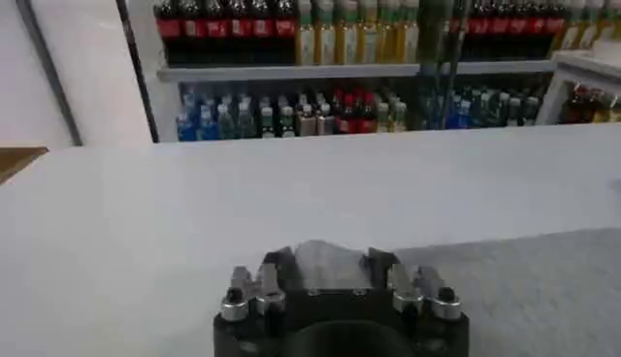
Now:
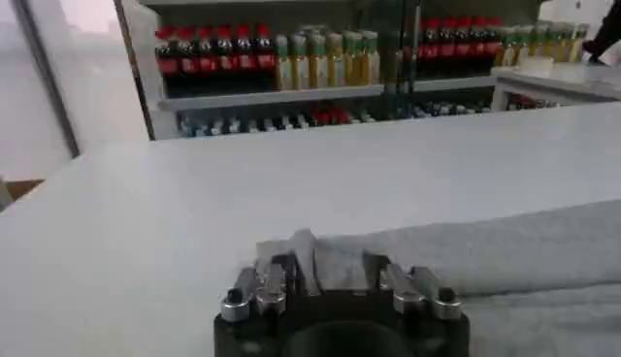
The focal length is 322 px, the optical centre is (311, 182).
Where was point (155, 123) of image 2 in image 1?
[154, 98]
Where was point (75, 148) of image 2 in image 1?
[70, 120]
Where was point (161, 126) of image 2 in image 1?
[161, 100]
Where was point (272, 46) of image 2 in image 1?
[293, 10]
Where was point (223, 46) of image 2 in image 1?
[235, 7]
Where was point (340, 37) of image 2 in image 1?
[374, 3]
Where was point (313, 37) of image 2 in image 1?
[343, 2]
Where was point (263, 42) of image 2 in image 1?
[282, 4]
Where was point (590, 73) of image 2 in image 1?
out of view
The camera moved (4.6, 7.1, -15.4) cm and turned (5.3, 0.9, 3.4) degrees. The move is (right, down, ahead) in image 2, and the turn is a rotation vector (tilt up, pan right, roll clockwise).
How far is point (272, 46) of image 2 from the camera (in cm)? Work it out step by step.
In image 1: (293, 10)
Lens distortion: small
With the camera's turn undone = (293, 10) rotated by (-5.3, -0.9, -3.4) degrees = (280, 48)
Disparity in x = 280 - 272 = 8 px, too small to triangulate
Depth by eye: about 121.7 cm
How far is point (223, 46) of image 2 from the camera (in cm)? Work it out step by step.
In image 1: (235, 7)
Lens distortion: small
With the camera's turn undone = (235, 7) rotated by (-5.3, -0.9, -3.4) degrees = (224, 48)
Disparity in y = 48 - 46 = 2 px, too small to triangulate
Depth by eye: about 117.8 cm
